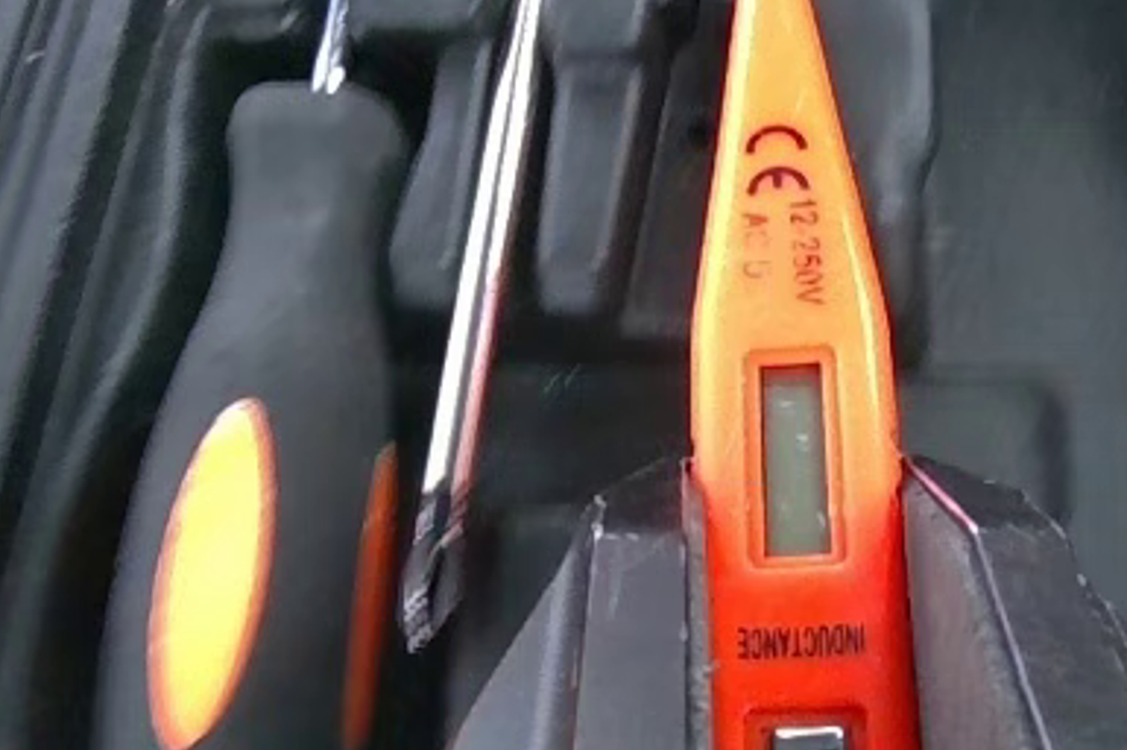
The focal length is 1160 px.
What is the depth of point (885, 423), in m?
0.095
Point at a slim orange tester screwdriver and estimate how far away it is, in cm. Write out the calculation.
Pixel: (791, 461)
Edge pixels: (694, 454), (893, 447)
Apparent size = √((893 - 694)² + (454 - 447)²) = 199 px
Actual size ≈ 1.6 cm
Distance = focal length × actual size / apparent size = 1160 × 1.6 / 199 = 9.3 cm
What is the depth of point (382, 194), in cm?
12.3
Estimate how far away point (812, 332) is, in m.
0.098
